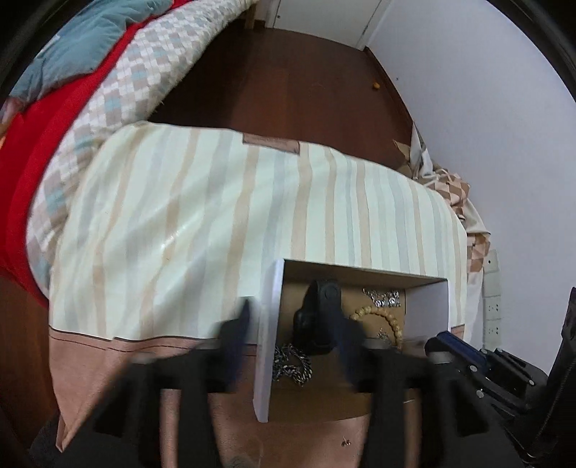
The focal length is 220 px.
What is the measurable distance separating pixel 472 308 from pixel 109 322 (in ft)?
3.118

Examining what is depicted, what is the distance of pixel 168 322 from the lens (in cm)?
16.8

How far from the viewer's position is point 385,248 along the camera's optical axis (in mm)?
256

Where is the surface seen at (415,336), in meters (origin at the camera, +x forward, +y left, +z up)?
(0.208, -0.145, -0.106)

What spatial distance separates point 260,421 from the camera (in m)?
0.113

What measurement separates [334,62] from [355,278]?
168.8cm

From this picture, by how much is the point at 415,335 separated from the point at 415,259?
4.10 inches

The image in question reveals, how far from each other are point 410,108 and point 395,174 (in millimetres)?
1182

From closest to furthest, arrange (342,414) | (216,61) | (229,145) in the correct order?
(342,414) → (229,145) → (216,61)

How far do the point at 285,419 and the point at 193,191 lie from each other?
8.81 inches

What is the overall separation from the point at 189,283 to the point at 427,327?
245 mm

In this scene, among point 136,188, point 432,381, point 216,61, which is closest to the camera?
point 432,381

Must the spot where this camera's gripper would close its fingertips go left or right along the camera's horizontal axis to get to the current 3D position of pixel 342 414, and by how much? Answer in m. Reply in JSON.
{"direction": "right", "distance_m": 0.041}

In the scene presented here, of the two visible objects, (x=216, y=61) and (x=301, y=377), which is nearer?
(x=301, y=377)

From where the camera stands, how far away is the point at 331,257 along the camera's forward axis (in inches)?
9.21

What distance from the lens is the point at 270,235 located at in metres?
0.219

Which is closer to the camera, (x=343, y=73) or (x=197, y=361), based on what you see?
(x=197, y=361)

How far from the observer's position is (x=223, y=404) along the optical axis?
0.166m

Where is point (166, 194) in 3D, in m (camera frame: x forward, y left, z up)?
(0.204, 0.131, 0.053)

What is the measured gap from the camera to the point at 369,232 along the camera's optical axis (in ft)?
0.840

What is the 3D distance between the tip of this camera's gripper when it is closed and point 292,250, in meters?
0.099

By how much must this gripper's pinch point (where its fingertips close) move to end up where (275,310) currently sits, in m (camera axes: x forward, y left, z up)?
(0.007, 0.009, -0.008)

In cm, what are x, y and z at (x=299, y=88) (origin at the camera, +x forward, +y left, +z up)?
(97.4, -5.4, 84.2)

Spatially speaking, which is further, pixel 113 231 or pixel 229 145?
pixel 229 145

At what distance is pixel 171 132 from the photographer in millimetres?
233

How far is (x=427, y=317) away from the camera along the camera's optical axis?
198 millimetres

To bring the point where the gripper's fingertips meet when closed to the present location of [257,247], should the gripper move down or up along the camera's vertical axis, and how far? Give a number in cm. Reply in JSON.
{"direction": "up", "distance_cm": 3.1}
